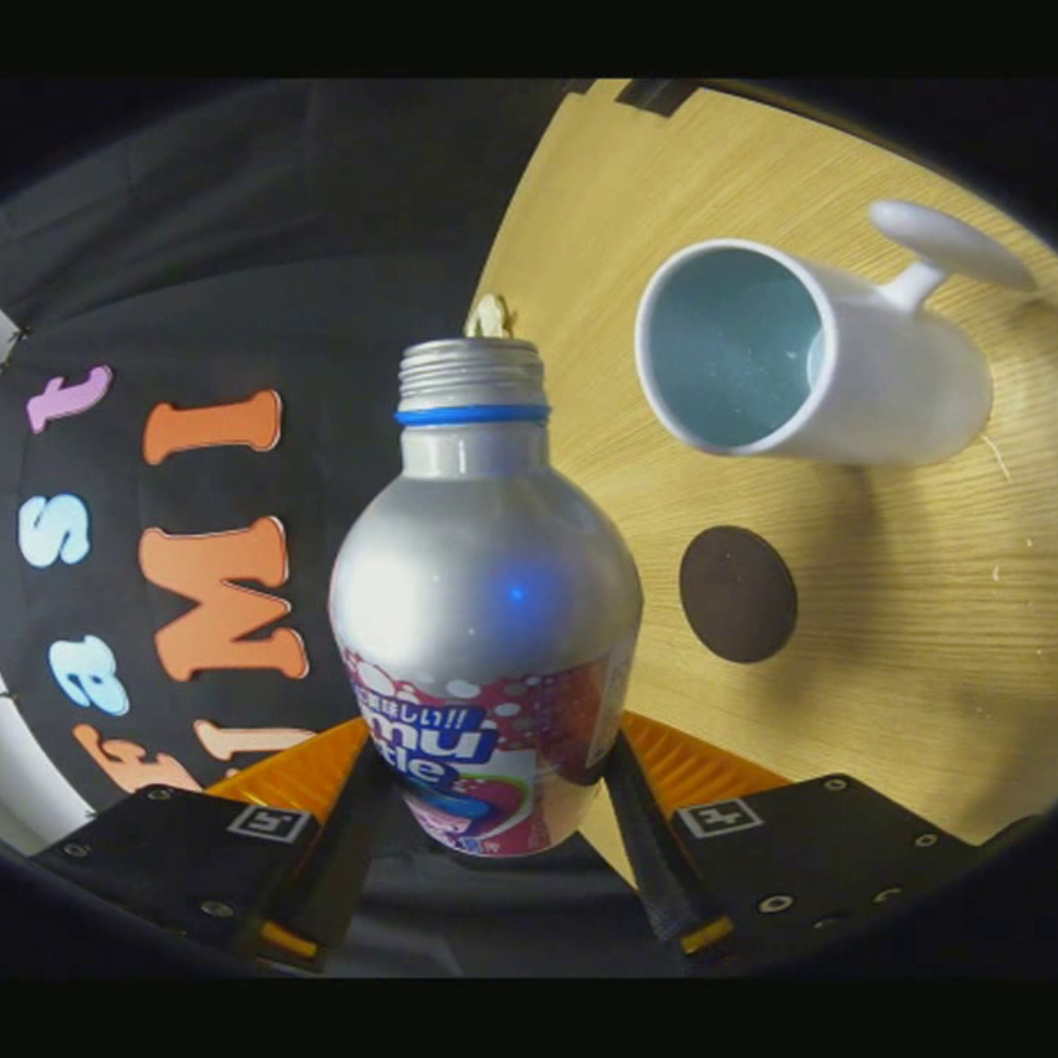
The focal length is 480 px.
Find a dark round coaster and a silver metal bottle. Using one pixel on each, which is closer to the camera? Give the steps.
Dark round coaster: at (733, 575), depth ≈ 21.3 cm
Silver metal bottle: at (485, 575), depth ≈ 7.8 cm
Compare the depths: 7.8 < 21.3
Closer to the camera: silver metal bottle
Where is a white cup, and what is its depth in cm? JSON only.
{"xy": [798, 357], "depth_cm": 13.0}
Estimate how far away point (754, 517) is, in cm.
19.6
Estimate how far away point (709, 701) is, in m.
0.235
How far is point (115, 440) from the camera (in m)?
0.635
